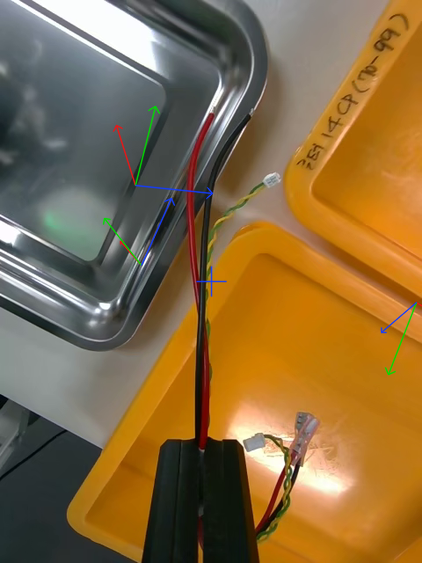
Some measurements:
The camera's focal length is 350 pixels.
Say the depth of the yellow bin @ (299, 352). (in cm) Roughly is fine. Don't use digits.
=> Twenty-nine centimetres.
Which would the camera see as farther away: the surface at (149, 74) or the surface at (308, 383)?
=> The surface at (308, 383).
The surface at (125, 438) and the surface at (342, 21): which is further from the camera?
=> The surface at (125, 438).
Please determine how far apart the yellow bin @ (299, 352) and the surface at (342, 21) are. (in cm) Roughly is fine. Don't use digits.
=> Twenty-three centimetres.
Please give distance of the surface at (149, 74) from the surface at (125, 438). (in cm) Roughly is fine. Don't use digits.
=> Twenty-six centimetres.
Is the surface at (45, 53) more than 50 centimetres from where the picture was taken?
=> No.
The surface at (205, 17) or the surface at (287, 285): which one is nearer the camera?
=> The surface at (205, 17).
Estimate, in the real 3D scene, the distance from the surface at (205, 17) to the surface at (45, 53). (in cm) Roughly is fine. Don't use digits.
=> Twelve centimetres.
